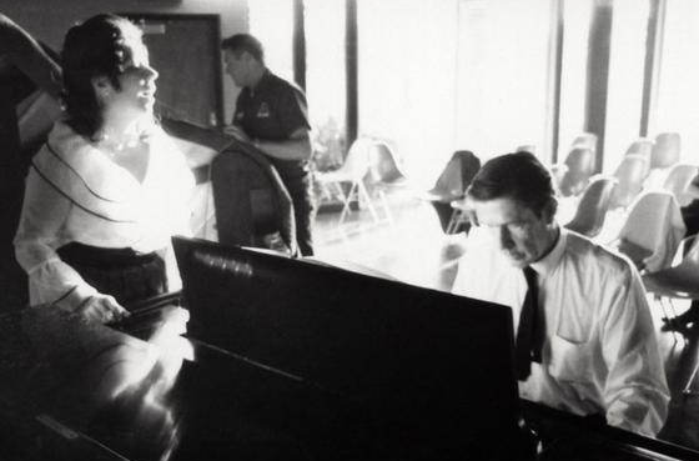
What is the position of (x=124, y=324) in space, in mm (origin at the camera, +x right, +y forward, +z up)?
(-598, 1951, -249)

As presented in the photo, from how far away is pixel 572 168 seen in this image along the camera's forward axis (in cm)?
773

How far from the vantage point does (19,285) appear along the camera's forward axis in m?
2.59

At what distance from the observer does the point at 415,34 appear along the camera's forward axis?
994 centimetres

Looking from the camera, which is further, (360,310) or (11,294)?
(11,294)

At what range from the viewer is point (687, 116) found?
10.4 meters

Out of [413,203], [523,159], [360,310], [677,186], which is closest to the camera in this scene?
[360,310]

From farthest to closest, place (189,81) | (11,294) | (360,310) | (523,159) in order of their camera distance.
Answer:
(189,81), (11,294), (523,159), (360,310)

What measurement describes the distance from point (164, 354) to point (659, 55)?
34.0 feet

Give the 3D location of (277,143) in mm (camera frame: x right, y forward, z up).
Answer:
(-429, 4416, 522)

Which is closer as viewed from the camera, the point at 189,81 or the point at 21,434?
the point at 21,434

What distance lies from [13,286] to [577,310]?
1.88 meters

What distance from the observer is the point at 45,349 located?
1711 millimetres

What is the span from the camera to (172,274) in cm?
225

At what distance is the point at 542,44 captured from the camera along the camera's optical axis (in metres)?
10.4

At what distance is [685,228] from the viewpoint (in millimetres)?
4989

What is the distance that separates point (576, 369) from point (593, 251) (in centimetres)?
33

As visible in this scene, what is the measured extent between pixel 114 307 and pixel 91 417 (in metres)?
0.59

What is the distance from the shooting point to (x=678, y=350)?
4.67 metres

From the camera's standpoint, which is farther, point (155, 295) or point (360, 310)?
point (155, 295)

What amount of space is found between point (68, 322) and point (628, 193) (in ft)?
20.3

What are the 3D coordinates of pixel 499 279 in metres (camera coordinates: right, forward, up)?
(0.46, 2.27, -0.15)

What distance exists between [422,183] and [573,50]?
2851 millimetres
